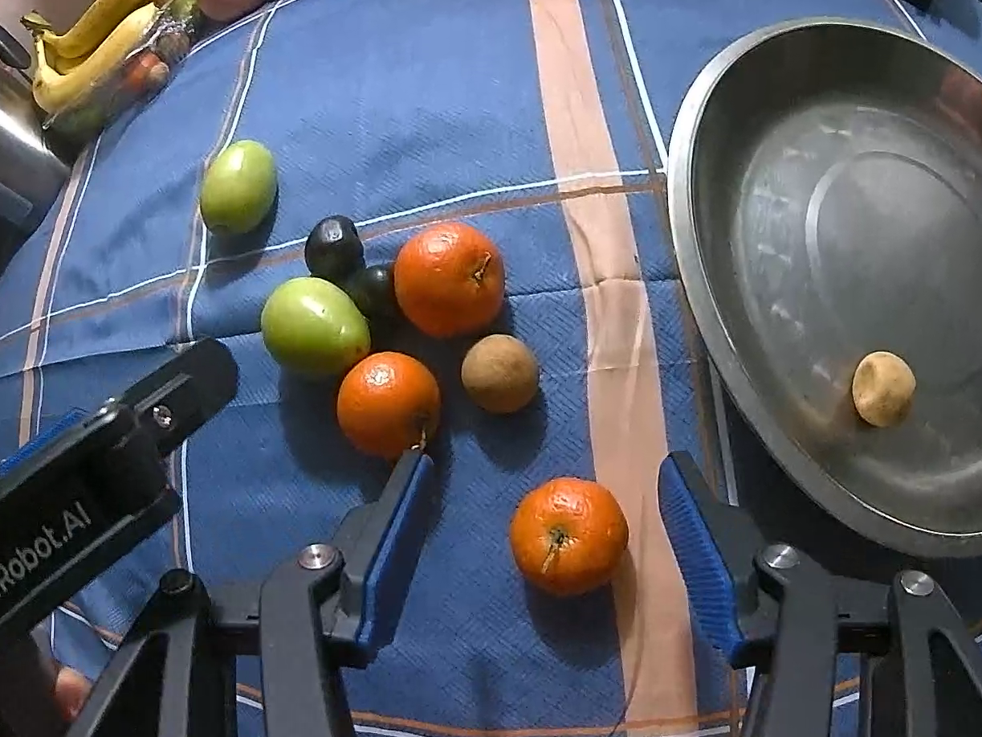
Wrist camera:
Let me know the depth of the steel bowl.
16.4 centimetres
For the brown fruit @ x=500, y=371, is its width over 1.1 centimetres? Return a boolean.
True
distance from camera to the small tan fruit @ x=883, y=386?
13.7 centimetres
